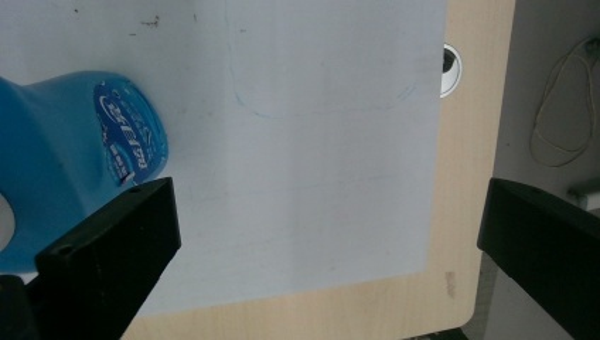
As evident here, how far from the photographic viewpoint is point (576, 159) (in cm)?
123.6

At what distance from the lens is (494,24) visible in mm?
321

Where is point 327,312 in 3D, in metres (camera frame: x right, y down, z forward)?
(0.035, 0.178, 0.382)

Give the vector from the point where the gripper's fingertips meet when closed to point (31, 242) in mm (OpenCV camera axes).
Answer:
(-131, 27, 27)

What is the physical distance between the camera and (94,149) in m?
0.168

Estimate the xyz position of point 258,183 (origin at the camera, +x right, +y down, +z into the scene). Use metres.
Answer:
(-0.040, 0.014, 0.301)

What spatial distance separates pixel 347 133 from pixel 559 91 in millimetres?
1263

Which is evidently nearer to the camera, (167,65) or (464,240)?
(167,65)

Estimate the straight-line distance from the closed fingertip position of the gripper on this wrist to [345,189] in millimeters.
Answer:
213

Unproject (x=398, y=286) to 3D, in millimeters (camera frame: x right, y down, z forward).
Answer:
(127, 151, 394)

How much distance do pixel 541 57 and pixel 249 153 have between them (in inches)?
49.55

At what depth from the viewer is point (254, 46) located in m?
0.267

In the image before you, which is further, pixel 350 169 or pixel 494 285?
pixel 494 285

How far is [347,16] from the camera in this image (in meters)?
0.275

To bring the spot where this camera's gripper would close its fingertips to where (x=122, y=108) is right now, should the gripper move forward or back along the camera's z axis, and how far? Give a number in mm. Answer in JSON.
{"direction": "forward", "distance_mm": 99}

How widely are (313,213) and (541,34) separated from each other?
1217 millimetres

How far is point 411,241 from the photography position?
35.6 cm

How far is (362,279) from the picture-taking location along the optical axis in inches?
14.07

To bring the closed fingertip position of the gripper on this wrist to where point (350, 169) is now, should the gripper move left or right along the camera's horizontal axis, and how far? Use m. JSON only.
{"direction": "right", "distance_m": 0.043}

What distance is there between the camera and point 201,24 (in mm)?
255

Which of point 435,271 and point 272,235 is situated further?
point 435,271

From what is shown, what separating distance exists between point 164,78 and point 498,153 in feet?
4.114

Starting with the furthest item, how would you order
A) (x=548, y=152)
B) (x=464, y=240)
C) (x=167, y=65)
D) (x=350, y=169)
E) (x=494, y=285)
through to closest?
(x=494, y=285) → (x=548, y=152) → (x=464, y=240) → (x=350, y=169) → (x=167, y=65)

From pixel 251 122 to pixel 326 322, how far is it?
0.269 m

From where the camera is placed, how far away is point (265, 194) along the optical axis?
0.306 metres

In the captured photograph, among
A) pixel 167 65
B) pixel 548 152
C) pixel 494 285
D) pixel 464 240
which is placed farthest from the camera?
pixel 494 285

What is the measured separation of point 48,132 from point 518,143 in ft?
4.595
